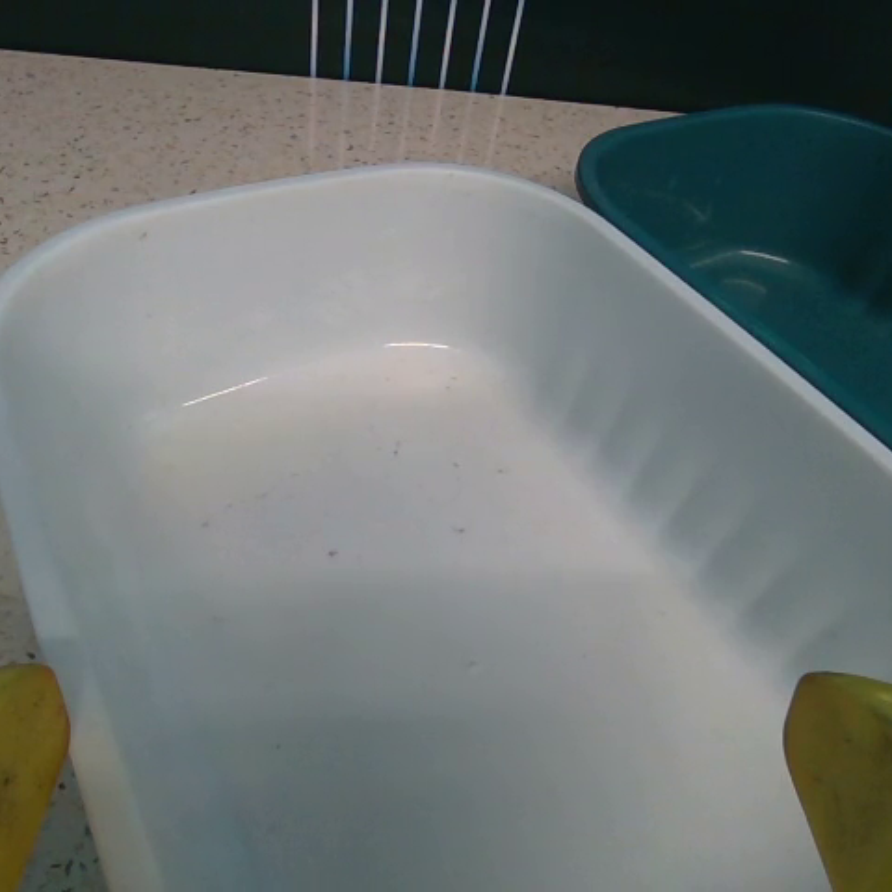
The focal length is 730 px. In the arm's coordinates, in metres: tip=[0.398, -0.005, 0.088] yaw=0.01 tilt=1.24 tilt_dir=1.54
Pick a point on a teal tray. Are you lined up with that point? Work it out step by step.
Teal tray: at (852, 246)
Spot straight below the gripper: (372, 864)
Error right in the image ≈ 0.184 m
Error up in the image ≈ 0.230 m
Image right, in the arm's axes = (cos(yaw), sin(yaw)) = (cos(0.01), sin(0.01)) = (1.000, 0.010)
Image up, in the arm's axes = (-sin(yaw), cos(yaw)) = (-0.010, 1.000)
Move = error right · image right + error up · image up = 0.184 · (1.000, 0.010) + 0.230 · (-0.010, 1.000) = (0.182, 0.232) m
Target = tip + move = (0.398, -0.005) + (0.182, 0.232) = (0.580, 0.227) m
Distance to move = √(0.182² + 0.232²) = 0.295 m
Lined up (within 0.02 m)? 0.295 ≥ 0.02, so no
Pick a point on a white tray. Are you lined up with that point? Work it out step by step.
White tray: at (443, 552)
Spot straight below the gripper: (372, 864)
Error right in the image ≈ 0.015 m
Error up in the image ≈ 0.077 m
Image right, in the arm's axes = (cos(yaw), sin(yaw)) = (cos(0.01), sin(0.01)) = (1.000, 0.010)
Image up, in the arm's axes = (-sin(yaw), cos(yaw)) = (-0.010, 1.000)
Move = error right · image right + error up · image up = 0.015 · (1.000, 0.010) + 0.077 · (-0.010, 1.000) = (0.014, 0.077) m
Target = tip + move = (0.398, -0.005) + (0.014, 0.077) = (0.412, 0.072) m
Distance to move = √(0.014² + 0.077²) = 0.078 m
Lined up (within 0.02 m)? 0.078 ≥ 0.02, so no
